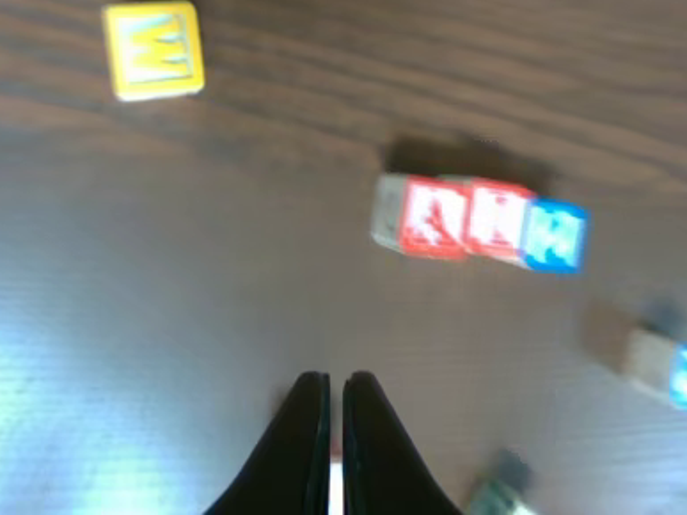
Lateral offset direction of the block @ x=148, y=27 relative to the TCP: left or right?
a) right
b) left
b
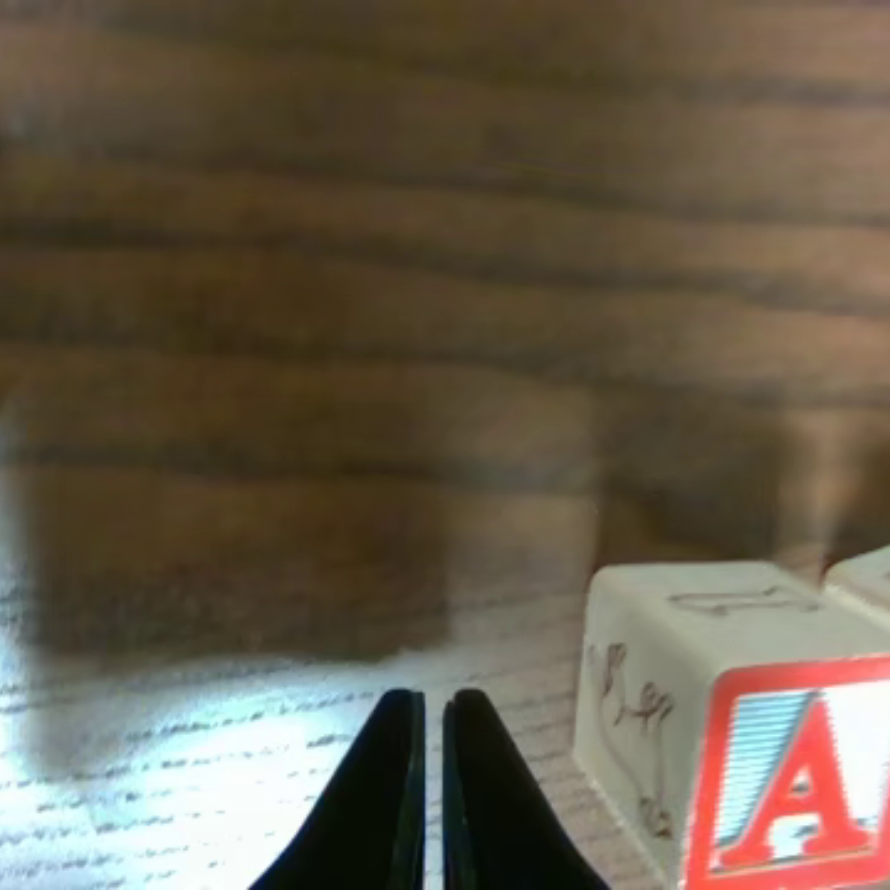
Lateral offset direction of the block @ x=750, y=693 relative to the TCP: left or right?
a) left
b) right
b
